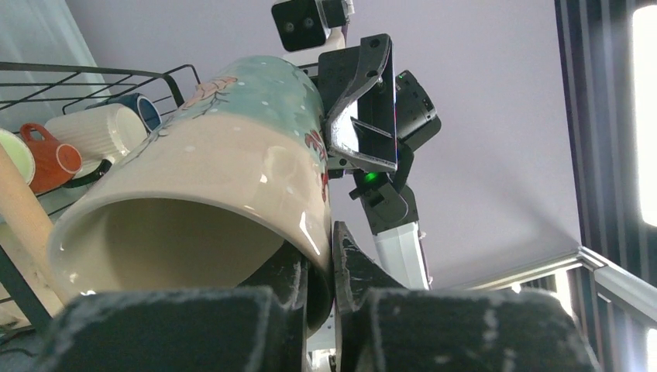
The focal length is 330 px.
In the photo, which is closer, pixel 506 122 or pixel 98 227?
pixel 98 227

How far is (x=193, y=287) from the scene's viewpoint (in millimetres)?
147

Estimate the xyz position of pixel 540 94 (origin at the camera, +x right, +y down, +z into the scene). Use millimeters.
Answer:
(471, -209, 740)

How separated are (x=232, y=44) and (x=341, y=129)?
61.1cm

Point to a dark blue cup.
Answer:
(143, 108)

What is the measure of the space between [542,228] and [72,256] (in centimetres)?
95.5

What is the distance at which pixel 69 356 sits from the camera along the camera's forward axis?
3.0 centimetres

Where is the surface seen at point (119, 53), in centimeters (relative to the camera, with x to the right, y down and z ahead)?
(-43.6, -27.8, 68.4)

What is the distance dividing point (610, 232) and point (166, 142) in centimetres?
297.6

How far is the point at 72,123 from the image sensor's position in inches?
17.22

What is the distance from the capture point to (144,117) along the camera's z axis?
55.0cm

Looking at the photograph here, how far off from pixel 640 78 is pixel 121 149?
2.388 meters

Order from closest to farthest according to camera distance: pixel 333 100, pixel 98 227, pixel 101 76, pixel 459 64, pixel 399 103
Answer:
pixel 98 227
pixel 333 100
pixel 399 103
pixel 101 76
pixel 459 64

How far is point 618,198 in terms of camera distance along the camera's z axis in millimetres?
2135

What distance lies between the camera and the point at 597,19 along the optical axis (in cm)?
190.3

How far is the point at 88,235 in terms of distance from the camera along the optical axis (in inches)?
4.48

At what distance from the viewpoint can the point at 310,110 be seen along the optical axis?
16.6cm

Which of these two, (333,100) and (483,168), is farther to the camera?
(483,168)
